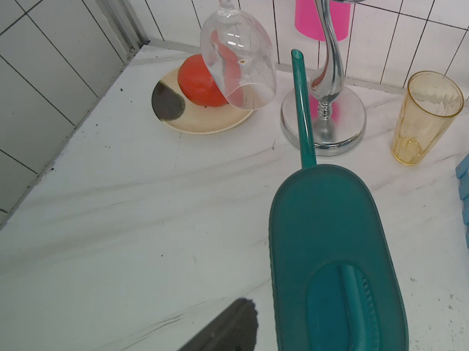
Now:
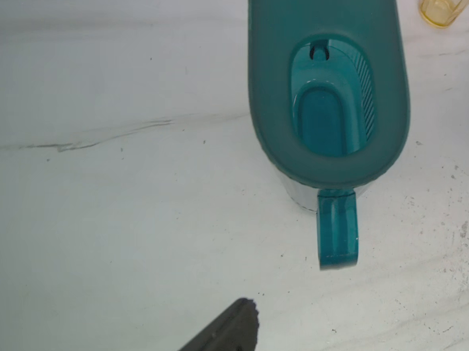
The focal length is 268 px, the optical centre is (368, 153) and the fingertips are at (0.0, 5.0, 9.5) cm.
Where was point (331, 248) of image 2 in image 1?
out of view
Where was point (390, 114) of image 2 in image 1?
[392, 331]
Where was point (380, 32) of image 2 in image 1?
[372, 249]
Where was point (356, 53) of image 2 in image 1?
[357, 270]
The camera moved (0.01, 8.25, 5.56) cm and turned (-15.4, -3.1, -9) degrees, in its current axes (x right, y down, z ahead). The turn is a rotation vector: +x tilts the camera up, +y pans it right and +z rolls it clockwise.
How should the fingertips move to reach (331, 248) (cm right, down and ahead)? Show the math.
Match in image 1: out of view, so can't triangulate
Depth ~ 15.4 cm
Right of the camera ~ -2.1 cm
Down from the camera ~ 5.1 cm
From the fingertips = (right, down, depth) - fingertips = (-2.1, 5.1, 15.4) - (0.0, 5.0, 9.5) = (-2.1, 0.1, 5.9) cm
If I closed now, would that point be between the fingertips? no
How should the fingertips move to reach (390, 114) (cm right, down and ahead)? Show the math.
Match in image 1: (392, 331)
Lens distortion: small, but non-square pixels can throw off triangulation
Depth ~ 14.9 cm
Right of the camera ~ 1.2 cm
Down from the camera ~ -2.0 cm
From the fingertips = (right, down, depth) - fingertips = (1.2, -2.0, 14.9) - (0.0, 5.0, 9.5) = (1.2, -7.0, 5.4) cm
If I closed now, would that point be between the fingertips? no
